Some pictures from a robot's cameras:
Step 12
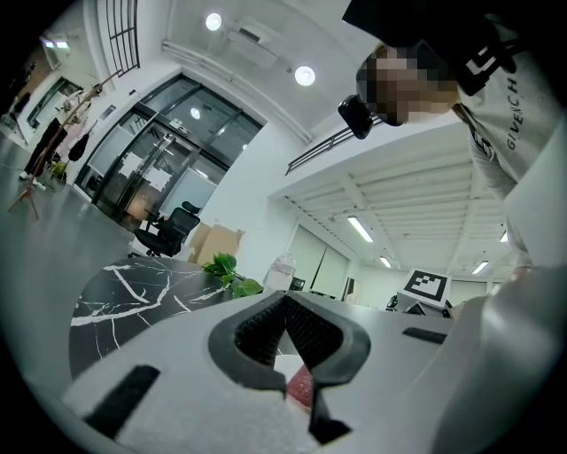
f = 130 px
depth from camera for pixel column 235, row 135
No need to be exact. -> That's 11 feet.
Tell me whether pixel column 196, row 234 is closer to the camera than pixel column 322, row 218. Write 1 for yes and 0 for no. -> 1
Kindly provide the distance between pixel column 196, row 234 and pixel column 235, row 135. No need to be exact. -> Estimated: 10 feet.
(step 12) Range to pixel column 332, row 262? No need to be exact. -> Estimated at 17 feet.
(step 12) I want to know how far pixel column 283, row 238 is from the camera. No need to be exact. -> I'd estimate 12 feet.
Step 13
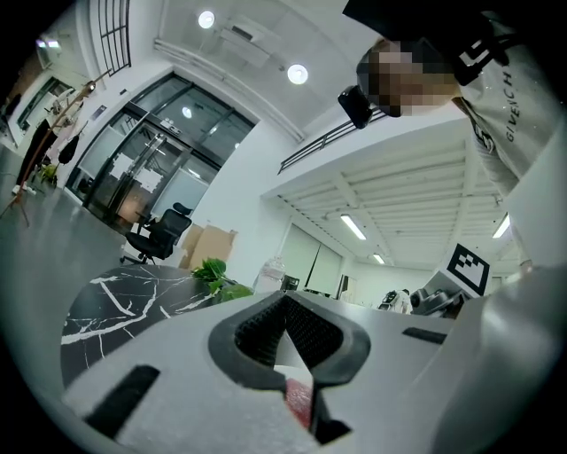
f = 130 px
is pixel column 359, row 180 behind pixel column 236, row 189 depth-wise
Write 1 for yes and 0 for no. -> 0
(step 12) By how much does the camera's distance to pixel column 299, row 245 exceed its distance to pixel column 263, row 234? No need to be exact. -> Roughly 3 feet.
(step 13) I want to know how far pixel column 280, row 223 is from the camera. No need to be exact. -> It's about 13 feet away.
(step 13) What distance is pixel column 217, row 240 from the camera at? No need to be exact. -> 9 feet from the camera.
